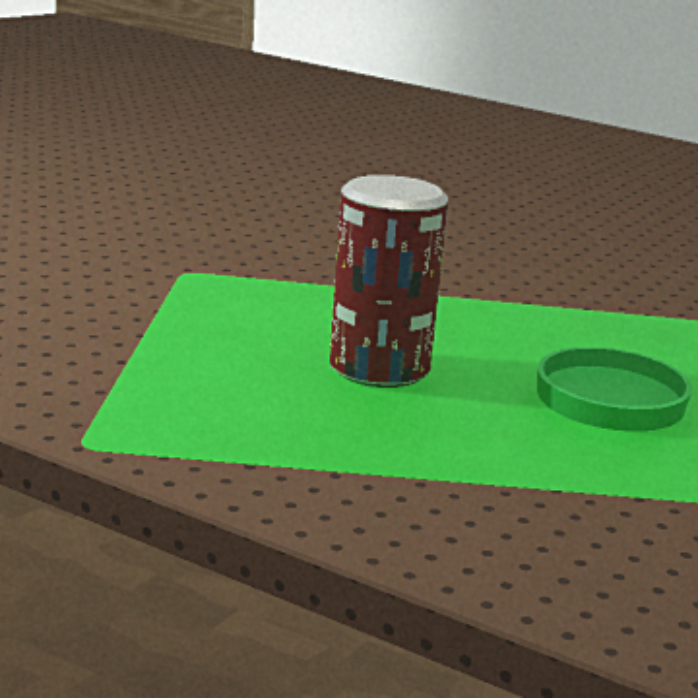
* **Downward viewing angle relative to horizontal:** 22 degrees
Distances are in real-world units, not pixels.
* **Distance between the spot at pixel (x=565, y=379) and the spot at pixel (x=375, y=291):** 14.7 centimeters
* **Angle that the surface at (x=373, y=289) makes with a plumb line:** 0 degrees
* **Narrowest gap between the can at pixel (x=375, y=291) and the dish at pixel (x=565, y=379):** 6.8 centimeters
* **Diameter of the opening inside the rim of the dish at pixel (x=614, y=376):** 9.3 centimeters
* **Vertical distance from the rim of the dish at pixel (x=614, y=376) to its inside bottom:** 1.2 centimeters
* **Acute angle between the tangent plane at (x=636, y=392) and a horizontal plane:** 0 degrees
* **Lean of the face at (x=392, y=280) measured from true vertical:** 0 degrees
